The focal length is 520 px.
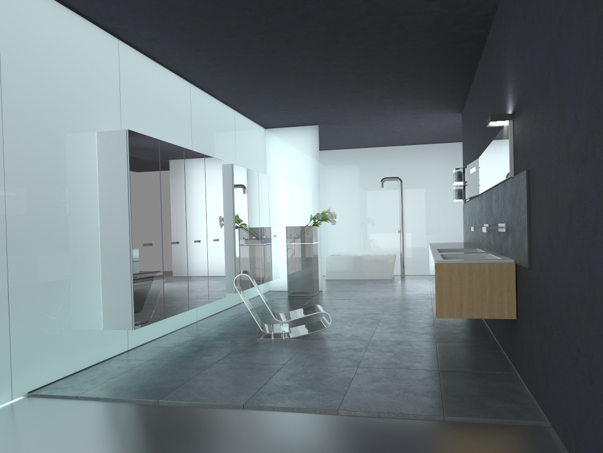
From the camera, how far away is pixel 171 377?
5132 mm

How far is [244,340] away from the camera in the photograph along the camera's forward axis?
6776mm

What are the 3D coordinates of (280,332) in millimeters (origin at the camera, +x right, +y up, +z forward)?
(-280, -1236, 6801)

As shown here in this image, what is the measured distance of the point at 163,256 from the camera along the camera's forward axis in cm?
646

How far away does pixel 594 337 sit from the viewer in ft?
8.79

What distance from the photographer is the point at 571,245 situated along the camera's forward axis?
10.0 ft

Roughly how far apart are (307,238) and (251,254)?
1795 millimetres

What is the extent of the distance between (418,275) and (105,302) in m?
10.7

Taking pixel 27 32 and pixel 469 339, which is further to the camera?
pixel 469 339

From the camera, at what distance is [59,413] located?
4.24 meters

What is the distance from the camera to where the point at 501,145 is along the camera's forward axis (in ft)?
17.8

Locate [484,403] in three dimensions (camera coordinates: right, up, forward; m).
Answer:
(1.46, -1.32, 4.16)

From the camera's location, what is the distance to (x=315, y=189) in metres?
11.9

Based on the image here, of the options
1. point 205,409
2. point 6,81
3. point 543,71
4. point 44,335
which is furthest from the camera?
point 44,335

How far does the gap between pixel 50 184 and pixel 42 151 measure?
323 mm

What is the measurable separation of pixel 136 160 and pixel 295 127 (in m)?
6.52

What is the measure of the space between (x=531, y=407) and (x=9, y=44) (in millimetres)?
5348

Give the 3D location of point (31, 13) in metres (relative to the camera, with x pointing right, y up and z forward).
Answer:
(-2.53, 2.10, 4.90)

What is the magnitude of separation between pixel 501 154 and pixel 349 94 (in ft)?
14.3

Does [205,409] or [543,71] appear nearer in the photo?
[543,71]

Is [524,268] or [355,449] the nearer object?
[355,449]

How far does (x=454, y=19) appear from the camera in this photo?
19.7 feet

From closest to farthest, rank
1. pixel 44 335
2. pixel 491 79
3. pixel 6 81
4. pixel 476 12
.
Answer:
pixel 6 81, pixel 44 335, pixel 476 12, pixel 491 79
